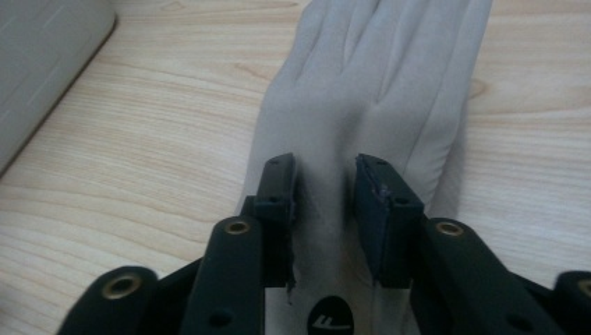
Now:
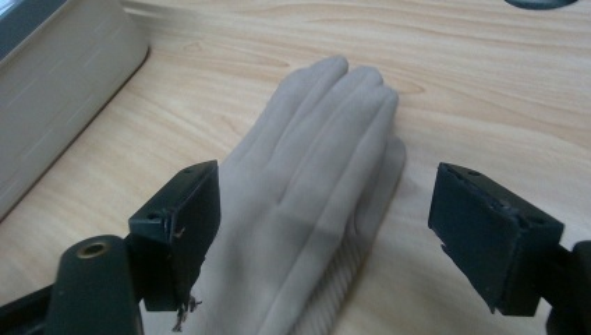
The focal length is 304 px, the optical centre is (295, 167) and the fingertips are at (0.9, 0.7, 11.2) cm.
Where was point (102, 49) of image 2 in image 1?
[64, 7]
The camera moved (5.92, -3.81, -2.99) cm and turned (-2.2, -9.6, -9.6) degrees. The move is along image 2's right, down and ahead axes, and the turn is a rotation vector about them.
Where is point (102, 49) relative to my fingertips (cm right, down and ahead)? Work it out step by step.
Same point in image 1: (64, 7)
Lens distortion: small
With the camera's turn undone = (64, 7) rotated by (2.2, 9.6, 9.6) degrees = (159, -22)
Shift in y = -22 - 49 = -71 px
Pixels from centre = -22 - 167 = -189 px
Depth = (focal length × move down - pixels from centre × move ahead) / shift = (304 × (-3.81) - (-189) × (-2.99)) / (-71) = (-1158.24 - 565.11) / (-71) = -1723.35 / (-71) = 24.3 cm
Right of the camera ≈ -15.6 cm
Down from the camera ≈ -9.5 cm
From the fingertips = (right, down, depth) - fingertips = (-15.6, -9.5, 24.3) - (0.9, 0.7, 11.2) = (-16.5, -10.2, 13.1) cm
Would the fingertips close on that exact spot? no
